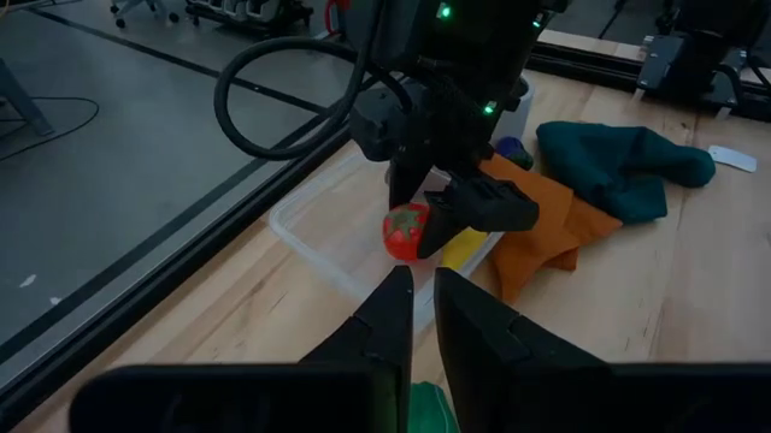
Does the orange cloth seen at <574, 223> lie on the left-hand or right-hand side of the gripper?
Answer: right
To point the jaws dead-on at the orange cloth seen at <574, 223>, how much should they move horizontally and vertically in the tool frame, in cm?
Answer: right 16.4 cm / down 7.2 cm
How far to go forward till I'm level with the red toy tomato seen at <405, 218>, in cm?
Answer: around 23.1 cm
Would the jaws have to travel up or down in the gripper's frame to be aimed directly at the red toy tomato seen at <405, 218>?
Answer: down
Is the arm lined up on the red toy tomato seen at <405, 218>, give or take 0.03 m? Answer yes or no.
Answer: no
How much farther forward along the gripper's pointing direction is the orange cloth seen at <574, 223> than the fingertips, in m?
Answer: around 0.249 m
